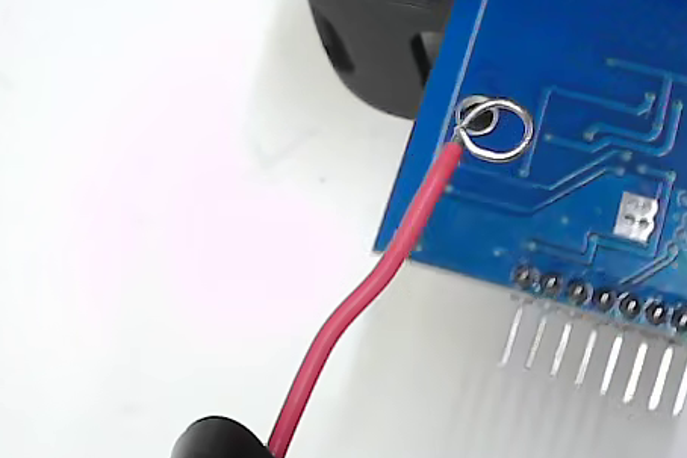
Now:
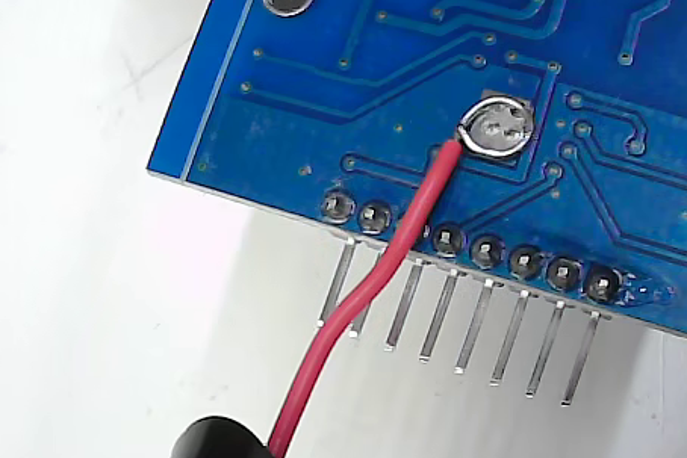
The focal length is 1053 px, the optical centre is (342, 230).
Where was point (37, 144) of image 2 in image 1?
[176, 221]
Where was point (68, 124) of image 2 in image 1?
[207, 204]
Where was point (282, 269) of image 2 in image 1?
[407, 328]
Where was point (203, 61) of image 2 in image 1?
[413, 168]
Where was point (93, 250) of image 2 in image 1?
[236, 313]
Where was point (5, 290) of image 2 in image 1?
[151, 348]
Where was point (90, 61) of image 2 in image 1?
[223, 149]
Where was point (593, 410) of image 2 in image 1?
[660, 432]
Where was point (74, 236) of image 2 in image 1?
[218, 301]
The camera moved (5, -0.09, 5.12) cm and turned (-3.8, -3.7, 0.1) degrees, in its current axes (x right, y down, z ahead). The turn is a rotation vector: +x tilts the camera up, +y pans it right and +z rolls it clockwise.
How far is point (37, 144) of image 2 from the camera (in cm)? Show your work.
Match in image 1: (176, 221)
Lens distortion: too large to triangulate
Depth ≈ 26.0 cm
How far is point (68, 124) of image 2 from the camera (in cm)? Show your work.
Match in image 1: (207, 204)
Lens distortion: too large to triangulate
Depth ≈ 25.9 cm
